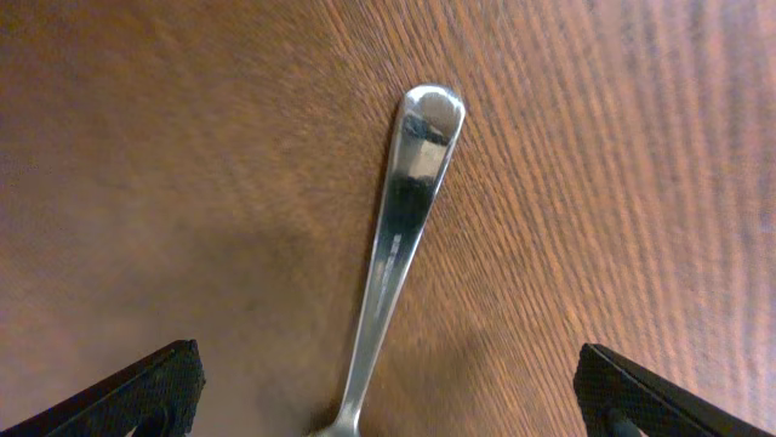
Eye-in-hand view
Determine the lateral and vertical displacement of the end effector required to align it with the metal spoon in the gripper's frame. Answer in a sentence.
The alignment correction needed for the metal spoon in the tool frame is 1.4 centimeters right and 4.9 centimeters up.

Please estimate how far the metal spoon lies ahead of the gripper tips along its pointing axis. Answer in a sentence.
Depth-wise, along the approach, the metal spoon lies in front of the fingers by 5.0 centimeters.

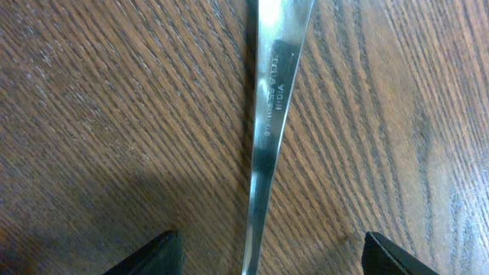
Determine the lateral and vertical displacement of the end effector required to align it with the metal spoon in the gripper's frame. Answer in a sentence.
The alignment correction needed for the metal spoon in the tool frame is 0.5 centimeters right and 7.4 centimeters up.

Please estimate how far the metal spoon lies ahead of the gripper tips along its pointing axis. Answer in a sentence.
Depth-wise, along the approach, the metal spoon lies in front of the fingers by 1.4 centimeters.

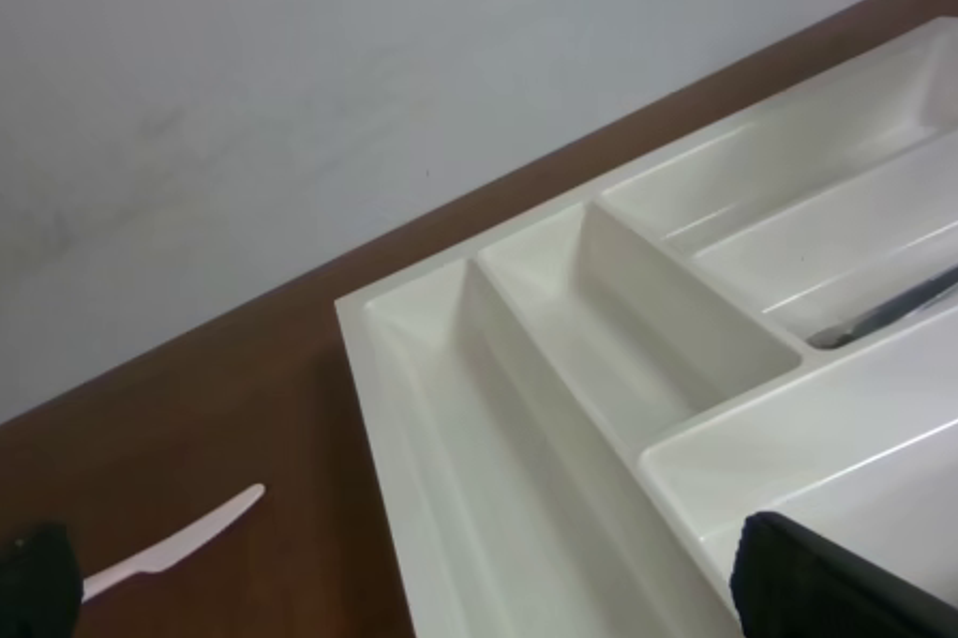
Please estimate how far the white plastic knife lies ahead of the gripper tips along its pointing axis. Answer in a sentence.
Depth-wise, along the approach, the white plastic knife lies in front of the fingers by 22.1 centimeters.

